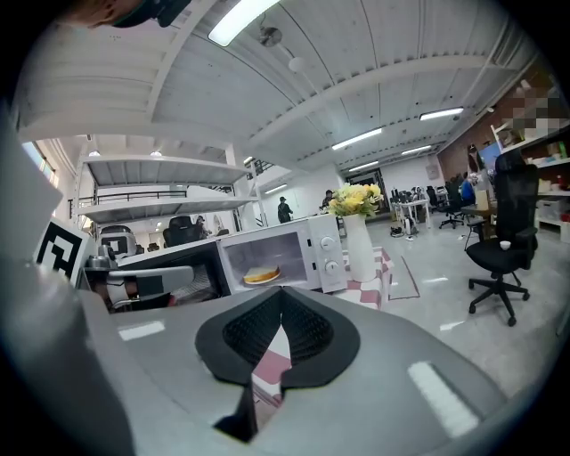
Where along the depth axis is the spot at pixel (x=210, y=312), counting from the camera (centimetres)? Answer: approx. 5.9cm
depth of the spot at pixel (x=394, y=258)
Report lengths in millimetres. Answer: approx. 1854mm
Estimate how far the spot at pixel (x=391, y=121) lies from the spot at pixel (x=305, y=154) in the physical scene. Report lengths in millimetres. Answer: approx. 2563mm
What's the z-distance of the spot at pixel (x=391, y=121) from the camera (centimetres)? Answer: approx. 237.6cm
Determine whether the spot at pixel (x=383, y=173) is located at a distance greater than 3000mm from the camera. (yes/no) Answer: yes
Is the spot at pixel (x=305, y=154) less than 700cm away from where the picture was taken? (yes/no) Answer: yes
